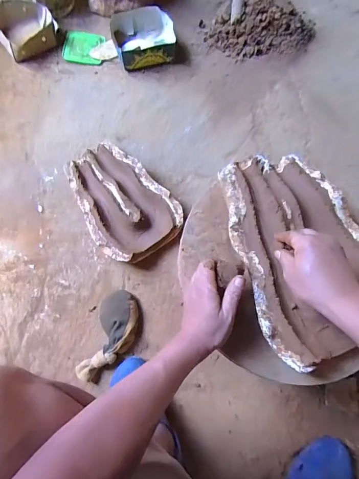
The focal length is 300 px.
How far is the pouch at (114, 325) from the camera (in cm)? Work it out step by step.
Edges: (129, 292), (93, 383)
Physical size ≈ 24.1 cm
Size in the image = √((129 − 93)² + (383 − 292)²) = 98 px
Depth = focal length × physical size / size in the image = 300 × 24.1 / 98 = 73.8 cm
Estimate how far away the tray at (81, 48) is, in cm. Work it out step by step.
Edges: (62, 55), (101, 62)
Physical size ≈ 14.1 cm
Size in the image = √((101 − 62)² + (62 − 55)²) = 40 px
Depth = focal length × physical size / size in the image = 300 × 14.1 / 40 = 105.8 cm
